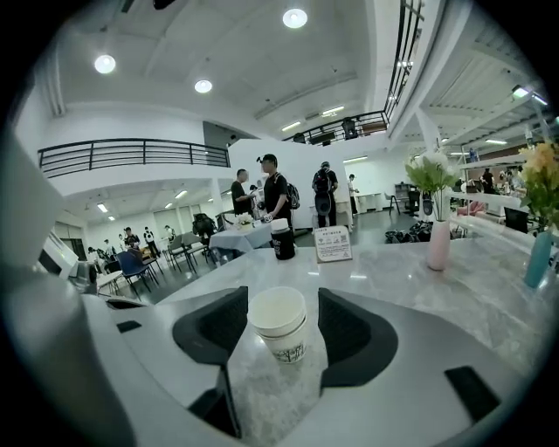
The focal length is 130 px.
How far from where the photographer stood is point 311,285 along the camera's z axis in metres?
0.331

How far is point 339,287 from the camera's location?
0.962ft

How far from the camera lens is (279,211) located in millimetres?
1788

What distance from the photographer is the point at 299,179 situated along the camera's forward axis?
3.464 metres

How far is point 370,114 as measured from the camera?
3261 millimetres

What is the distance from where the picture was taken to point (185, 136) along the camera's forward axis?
3364mm

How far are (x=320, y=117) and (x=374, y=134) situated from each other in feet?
8.716

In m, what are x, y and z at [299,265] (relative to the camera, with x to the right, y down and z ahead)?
(0.057, 0.144, 0.451)

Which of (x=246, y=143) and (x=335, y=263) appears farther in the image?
(x=246, y=143)

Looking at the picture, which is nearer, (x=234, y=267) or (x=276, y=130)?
(x=234, y=267)

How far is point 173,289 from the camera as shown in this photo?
180.7 centimetres

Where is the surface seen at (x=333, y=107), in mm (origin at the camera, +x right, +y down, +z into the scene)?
(2199, -5139, 4440)

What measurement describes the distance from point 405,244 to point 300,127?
679.8cm

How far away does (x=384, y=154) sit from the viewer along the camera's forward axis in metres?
3.772

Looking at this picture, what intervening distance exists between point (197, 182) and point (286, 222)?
4.759m

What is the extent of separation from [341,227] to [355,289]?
0.216 metres

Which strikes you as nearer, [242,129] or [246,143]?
[246,143]

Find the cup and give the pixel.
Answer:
(279, 326)
